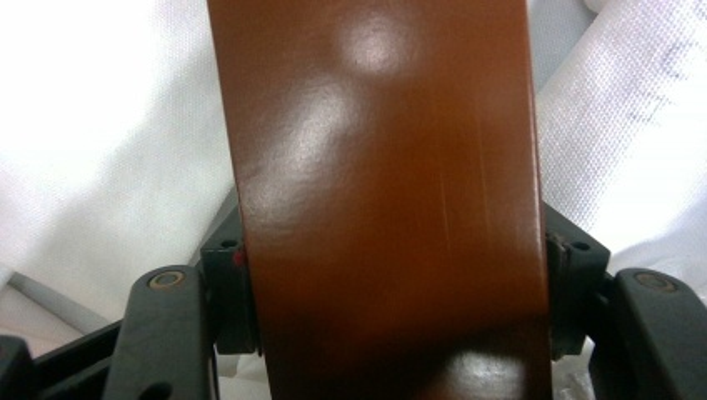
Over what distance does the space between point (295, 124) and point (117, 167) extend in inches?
3.45

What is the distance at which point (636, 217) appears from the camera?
0.304 feet

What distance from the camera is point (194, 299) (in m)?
0.066

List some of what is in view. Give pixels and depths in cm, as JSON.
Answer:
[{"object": "bag", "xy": [109, 142], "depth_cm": 11.8}, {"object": "glossy brown box", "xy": [379, 192], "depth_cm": 6.7}]

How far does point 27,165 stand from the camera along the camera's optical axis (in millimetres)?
117

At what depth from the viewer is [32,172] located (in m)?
0.118

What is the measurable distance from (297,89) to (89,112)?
9.1 cm

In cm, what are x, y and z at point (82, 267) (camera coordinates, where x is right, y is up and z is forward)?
(-9.5, -2.4, 12.7)

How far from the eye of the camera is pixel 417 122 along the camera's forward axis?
0.213 feet

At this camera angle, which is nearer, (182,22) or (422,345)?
(422,345)

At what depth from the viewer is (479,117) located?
65 mm

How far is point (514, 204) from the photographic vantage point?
66 millimetres

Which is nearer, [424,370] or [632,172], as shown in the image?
[424,370]

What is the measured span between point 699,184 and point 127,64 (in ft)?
0.531

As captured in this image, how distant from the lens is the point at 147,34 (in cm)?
11.2

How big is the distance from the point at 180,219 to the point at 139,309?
0.067 metres

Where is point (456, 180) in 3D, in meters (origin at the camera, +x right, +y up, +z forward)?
(0.019, 0.003, 0.066)
